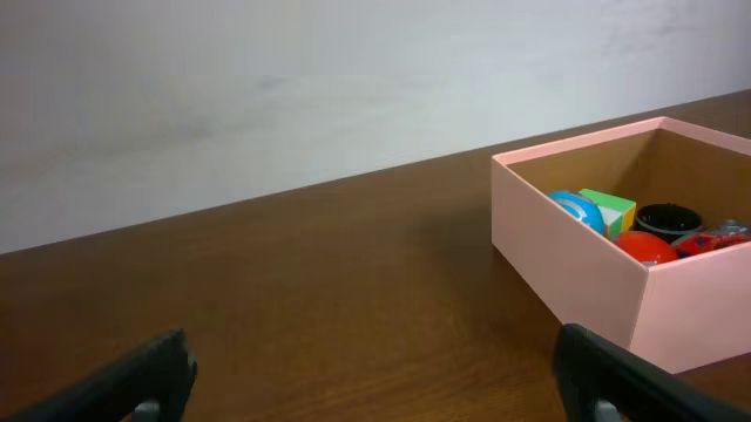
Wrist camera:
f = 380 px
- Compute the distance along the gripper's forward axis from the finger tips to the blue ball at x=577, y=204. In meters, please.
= 0.208
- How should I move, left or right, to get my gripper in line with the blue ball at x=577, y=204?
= right
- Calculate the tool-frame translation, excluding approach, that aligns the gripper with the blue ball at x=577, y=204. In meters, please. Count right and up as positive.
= 0.163, -0.058
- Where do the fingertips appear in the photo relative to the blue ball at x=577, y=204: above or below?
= below
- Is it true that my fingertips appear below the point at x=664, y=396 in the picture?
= no
